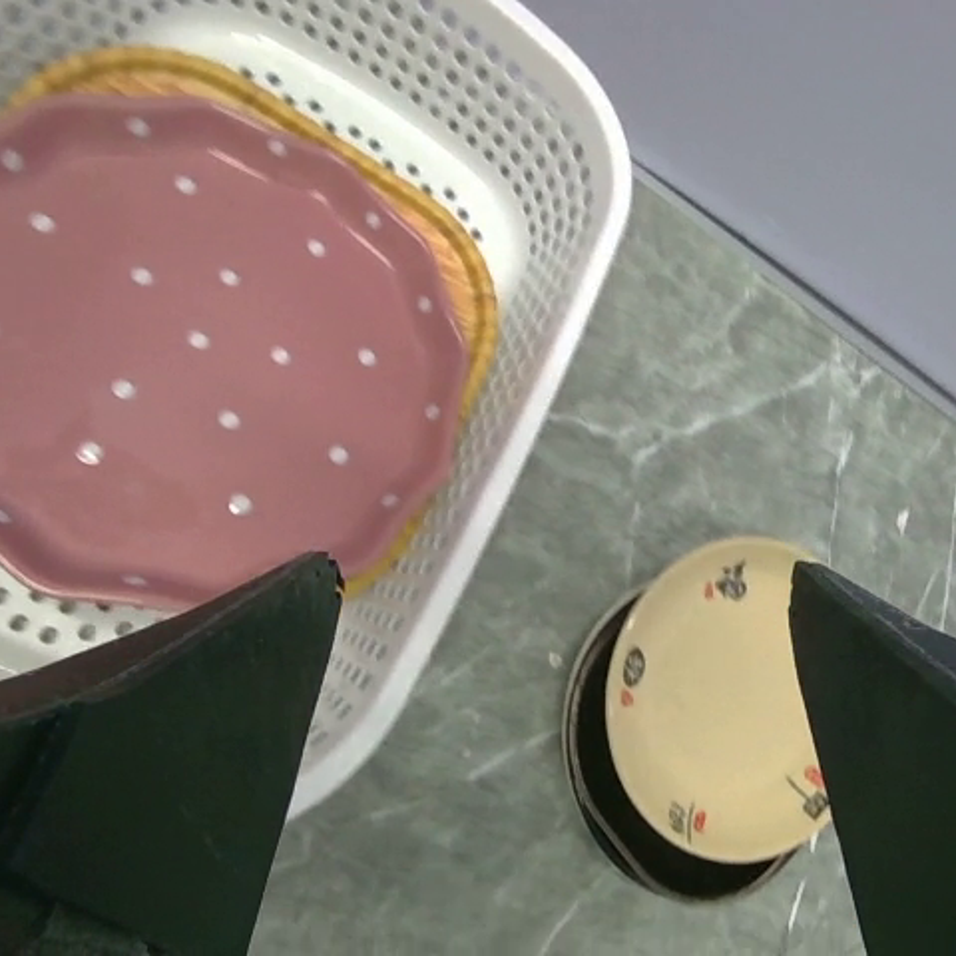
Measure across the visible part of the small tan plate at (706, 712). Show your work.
Real span: about 14.5 cm
Edge pixels: (704, 548), (723, 860)
Span in pixels = sqrt((723 - 704)^2 + (860 - 548)^2) = 313 px
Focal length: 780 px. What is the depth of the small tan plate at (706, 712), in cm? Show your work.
Depth = focal length * real span / span in pixels = 780 * 14.5 / 313 = 36.1 cm
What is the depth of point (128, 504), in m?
0.266
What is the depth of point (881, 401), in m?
0.513
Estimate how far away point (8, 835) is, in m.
0.067
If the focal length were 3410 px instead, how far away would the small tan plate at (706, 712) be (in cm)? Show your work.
Depth = focal length * real span / span in pixels = 3410 * 14.5 / 313 = 158.0 cm
